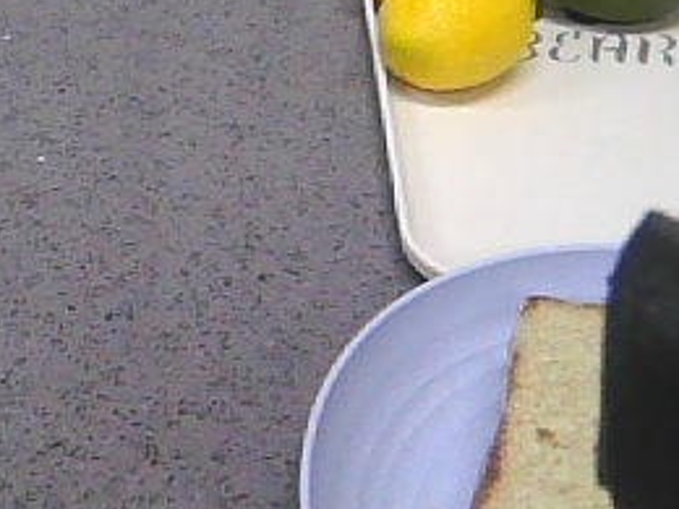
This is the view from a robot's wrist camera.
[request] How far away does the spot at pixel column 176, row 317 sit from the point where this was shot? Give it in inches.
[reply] roughly 17.2 in
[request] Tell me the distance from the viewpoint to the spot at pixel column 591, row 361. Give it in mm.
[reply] roughly 402 mm
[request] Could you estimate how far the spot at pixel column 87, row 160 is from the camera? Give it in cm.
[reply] roughly 50.7 cm
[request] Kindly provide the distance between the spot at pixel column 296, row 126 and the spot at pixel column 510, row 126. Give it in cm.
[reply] roughly 8.9 cm
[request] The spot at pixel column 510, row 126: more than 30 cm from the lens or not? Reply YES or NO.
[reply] YES
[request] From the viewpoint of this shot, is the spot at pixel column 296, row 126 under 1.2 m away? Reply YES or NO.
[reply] YES
